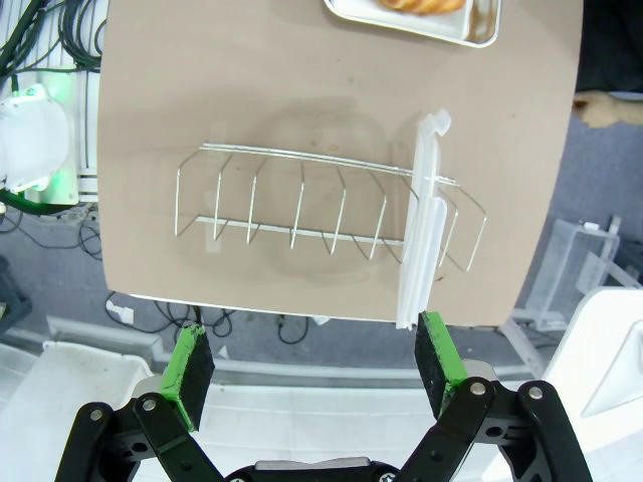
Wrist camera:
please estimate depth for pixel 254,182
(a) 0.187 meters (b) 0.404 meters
b
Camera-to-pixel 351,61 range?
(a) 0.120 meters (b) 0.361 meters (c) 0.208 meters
b
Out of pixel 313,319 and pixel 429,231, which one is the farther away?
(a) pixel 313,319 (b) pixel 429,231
a
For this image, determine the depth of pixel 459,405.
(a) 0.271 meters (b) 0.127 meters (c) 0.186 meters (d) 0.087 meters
d
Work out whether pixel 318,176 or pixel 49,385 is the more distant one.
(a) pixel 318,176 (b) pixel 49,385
b
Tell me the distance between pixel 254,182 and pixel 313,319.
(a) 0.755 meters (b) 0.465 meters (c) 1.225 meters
c
